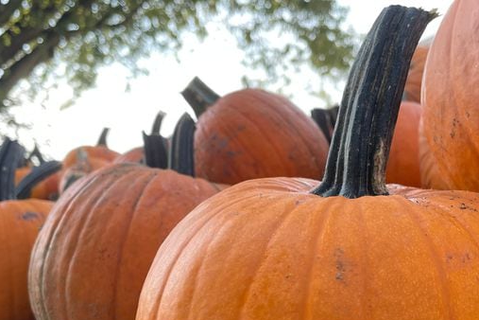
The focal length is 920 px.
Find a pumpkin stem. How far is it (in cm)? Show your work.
Pixel: (372, 106)
Edge pixels: (344, 195), (404, 8)
Span in the image = sqrt((404 - 344)^2 + (195 - 8)^2) = 196 px
Physical span ≈ 13.1 cm
Distance from the camera = focal length * physical span / span in the image = 920 * 13.1 / 196 = 61.5 cm
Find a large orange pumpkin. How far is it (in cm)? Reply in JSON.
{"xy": [106, 256], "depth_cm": 83.2}
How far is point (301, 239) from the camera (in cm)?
56.1
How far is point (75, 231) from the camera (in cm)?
85.7
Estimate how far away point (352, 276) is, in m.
0.542
